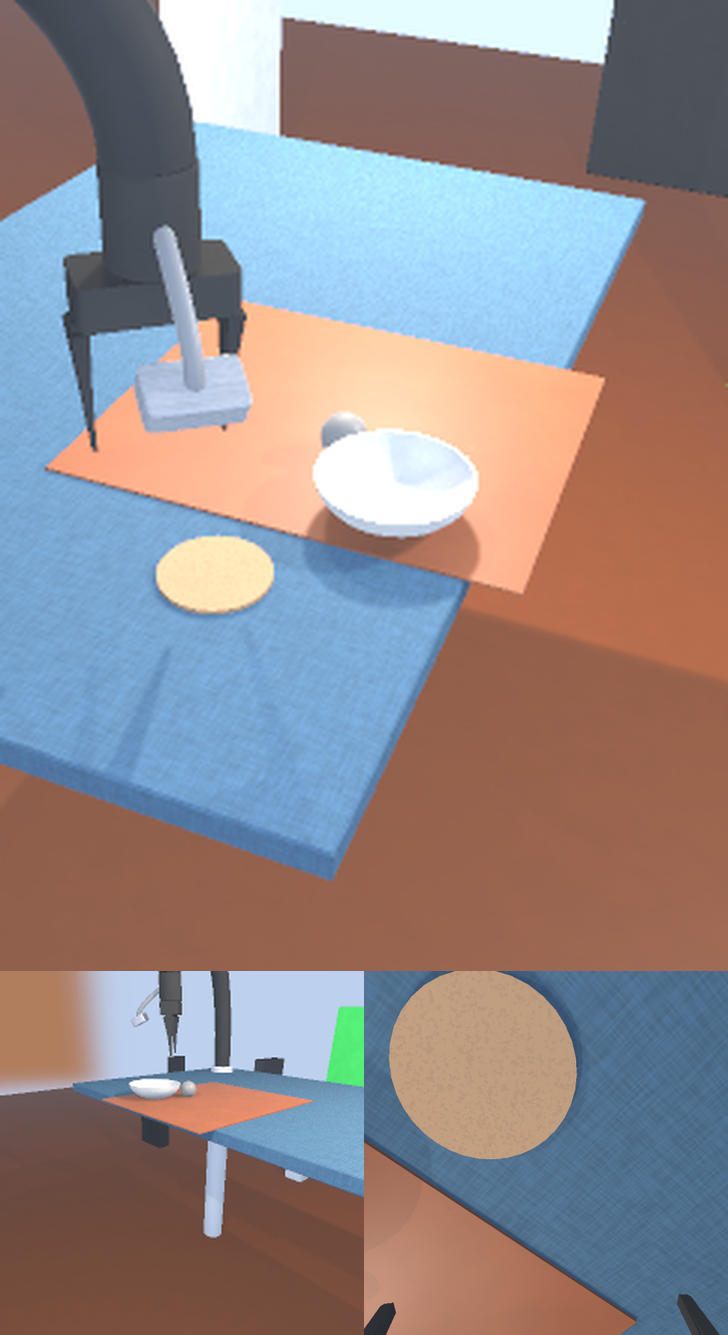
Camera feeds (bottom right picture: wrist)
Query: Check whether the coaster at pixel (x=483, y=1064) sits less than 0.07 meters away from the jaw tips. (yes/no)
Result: no
